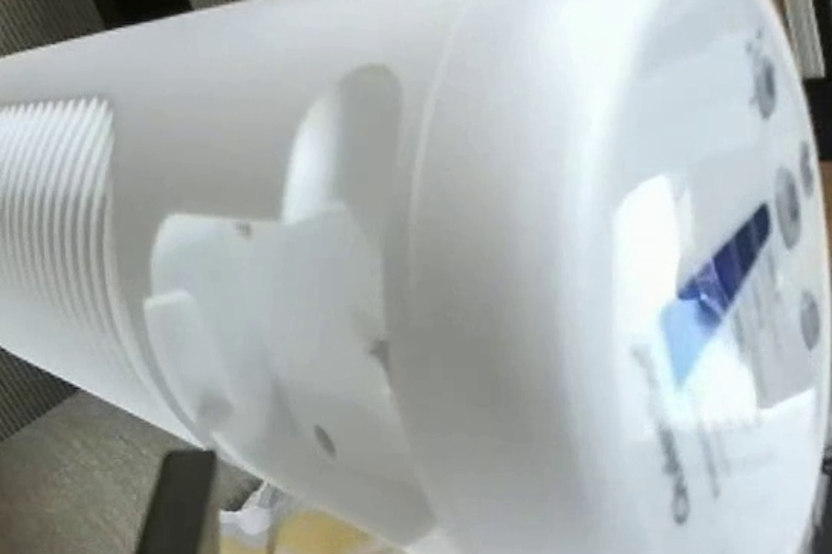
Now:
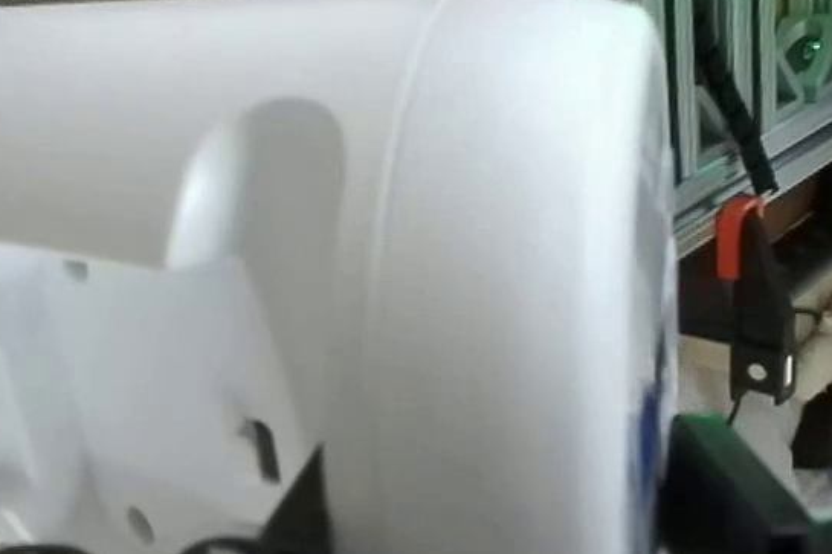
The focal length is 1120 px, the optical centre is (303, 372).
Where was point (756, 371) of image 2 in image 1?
out of view
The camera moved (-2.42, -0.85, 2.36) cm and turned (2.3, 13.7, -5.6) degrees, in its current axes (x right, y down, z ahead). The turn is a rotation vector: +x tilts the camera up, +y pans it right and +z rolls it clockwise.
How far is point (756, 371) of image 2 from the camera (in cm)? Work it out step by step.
Match in image 1: out of view, so can't triangulate
Depth ≈ 56.0 cm
